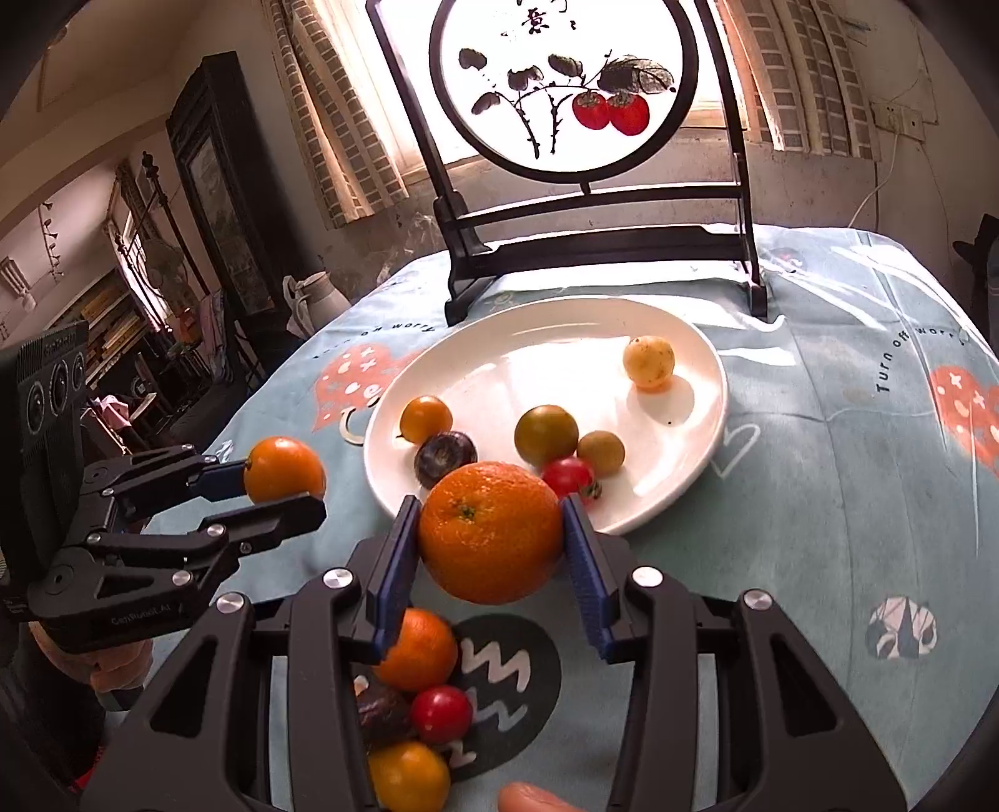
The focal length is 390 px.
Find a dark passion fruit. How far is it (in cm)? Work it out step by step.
Position in the image: (443, 456)
Opposite edges: (414, 472), (470, 438)
Size in the image = √((470 - 414)² + (472 - 438)²) = 66 px
Actual size ≈ 4.3 cm
Distance = focal length · actual size / size in the image = 390 · 4.3 / 66 = 25.4 cm
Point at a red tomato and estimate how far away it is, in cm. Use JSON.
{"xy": [440, 713], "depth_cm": 12.4}
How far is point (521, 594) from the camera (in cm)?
10.0
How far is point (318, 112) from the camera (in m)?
0.819
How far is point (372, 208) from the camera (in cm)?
104.8
